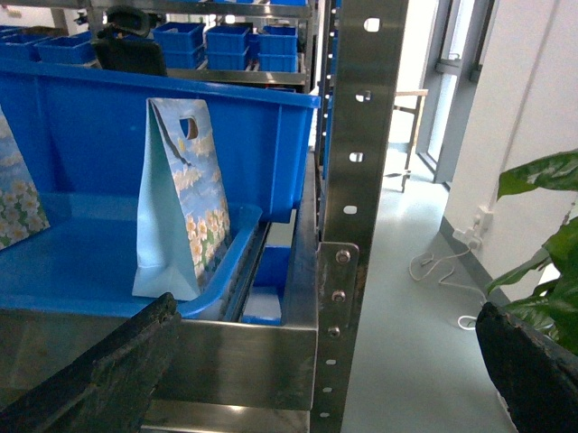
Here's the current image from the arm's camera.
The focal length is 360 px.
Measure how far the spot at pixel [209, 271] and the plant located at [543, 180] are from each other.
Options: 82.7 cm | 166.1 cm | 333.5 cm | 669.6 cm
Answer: 82.7 cm
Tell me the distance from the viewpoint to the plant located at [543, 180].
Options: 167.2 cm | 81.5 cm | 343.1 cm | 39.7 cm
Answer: 81.5 cm
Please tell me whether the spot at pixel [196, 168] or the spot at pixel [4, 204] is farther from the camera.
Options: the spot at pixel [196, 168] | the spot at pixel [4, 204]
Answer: the spot at pixel [4, 204]
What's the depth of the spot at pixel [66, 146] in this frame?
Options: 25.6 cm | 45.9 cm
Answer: 45.9 cm
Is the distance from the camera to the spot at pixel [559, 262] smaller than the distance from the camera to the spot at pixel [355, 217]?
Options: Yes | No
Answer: No
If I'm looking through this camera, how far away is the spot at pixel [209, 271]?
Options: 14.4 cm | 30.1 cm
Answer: 30.1 cm
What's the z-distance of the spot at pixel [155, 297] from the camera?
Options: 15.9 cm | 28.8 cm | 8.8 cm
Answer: 28.8 cm
